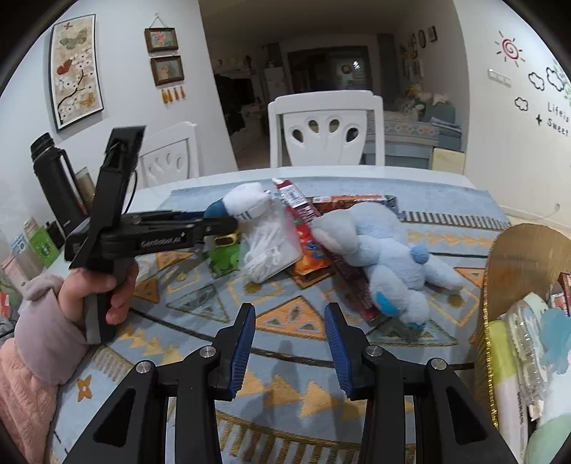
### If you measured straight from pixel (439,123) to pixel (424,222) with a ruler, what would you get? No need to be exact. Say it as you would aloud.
one thousand eight hundred eighty-eight millimetres

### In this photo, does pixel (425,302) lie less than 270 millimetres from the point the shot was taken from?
yes

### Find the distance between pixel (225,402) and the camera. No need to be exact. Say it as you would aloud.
one hundred thirty-three millimetres

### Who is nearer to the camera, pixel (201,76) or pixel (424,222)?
pixel (424,222)

